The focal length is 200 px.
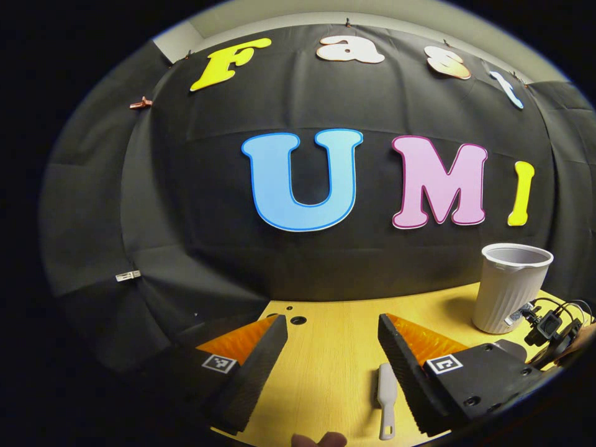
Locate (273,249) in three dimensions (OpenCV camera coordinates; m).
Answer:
(-0.076, 0.090, 0.599)

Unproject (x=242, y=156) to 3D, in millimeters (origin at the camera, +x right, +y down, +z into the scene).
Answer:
(-169, -218, 538)

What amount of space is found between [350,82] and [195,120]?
0.525 meters

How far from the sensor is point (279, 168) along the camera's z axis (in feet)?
1.734

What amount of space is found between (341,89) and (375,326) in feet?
2.636

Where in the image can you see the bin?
(510, 289)

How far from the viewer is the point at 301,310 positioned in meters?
0.621

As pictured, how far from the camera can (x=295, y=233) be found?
1.891ft

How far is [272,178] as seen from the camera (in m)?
0.538

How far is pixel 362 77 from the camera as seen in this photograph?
0.429 metres

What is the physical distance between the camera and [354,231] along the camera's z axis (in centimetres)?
55.3

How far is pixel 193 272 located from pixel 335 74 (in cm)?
87.3

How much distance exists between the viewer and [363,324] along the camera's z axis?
499 millimetres

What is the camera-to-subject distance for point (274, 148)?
1.698 ft

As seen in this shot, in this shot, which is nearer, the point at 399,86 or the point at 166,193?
the point at 399,86

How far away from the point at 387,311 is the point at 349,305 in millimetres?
131

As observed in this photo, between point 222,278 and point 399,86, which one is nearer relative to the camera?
point 399,86
